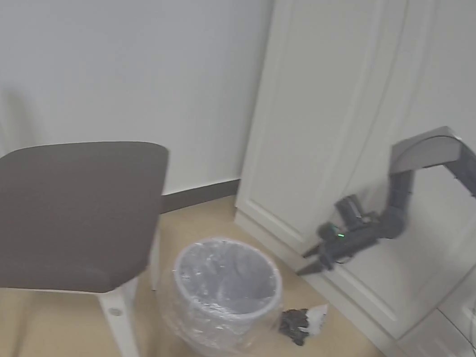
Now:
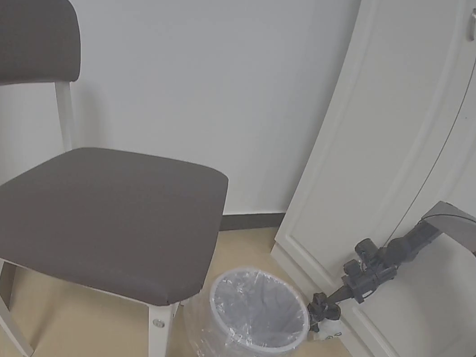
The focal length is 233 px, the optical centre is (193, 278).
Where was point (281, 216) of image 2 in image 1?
[237, 182]
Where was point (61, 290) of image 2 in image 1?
[30, 302]
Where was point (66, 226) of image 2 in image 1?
[0, 232]
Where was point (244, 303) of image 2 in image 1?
[216, 275]
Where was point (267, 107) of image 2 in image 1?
[204, 74]
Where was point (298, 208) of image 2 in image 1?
[251, 171]
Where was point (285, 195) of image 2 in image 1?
[236, 160]
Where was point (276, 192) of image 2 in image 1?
[227, 159]
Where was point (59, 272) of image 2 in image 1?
[0, 282]
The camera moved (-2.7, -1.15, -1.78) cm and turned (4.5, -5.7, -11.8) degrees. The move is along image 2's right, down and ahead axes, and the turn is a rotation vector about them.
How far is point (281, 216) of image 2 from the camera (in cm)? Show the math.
In image 1: (237, 182)
Lens distortion: too large to triangulate
Depth by eye ≈ 121.9 cm
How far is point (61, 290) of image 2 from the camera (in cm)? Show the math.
In image 1: (30, 302)
Lens distortion: too large to triangulate
Depth by eye ≈ 71.2 cm
